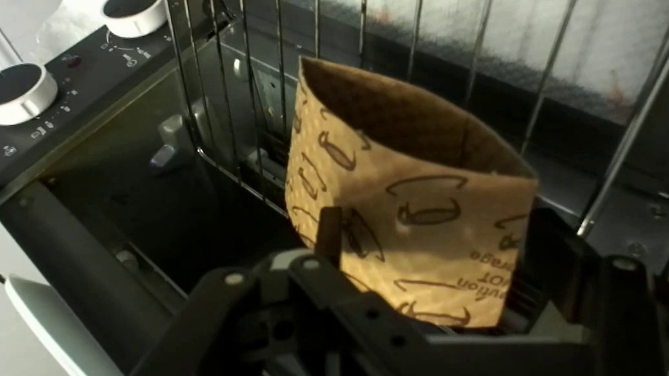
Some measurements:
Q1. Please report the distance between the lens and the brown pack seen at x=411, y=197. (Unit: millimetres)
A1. The brown pack seen at x=411, y=197 sits about 143 millimetres away.

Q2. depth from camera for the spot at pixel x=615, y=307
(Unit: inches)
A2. The spot at pixel x=615, y=307 sits about 3.7 inches away.

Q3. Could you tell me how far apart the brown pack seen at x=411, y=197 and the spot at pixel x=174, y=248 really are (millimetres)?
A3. My estimate is 276 millimetres.

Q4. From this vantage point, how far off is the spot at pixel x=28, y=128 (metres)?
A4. 0.284 metres from the camera.

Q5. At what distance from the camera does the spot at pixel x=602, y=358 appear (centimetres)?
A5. Maybe 7.9 centimetres.

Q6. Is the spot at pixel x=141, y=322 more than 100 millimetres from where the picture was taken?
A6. yes

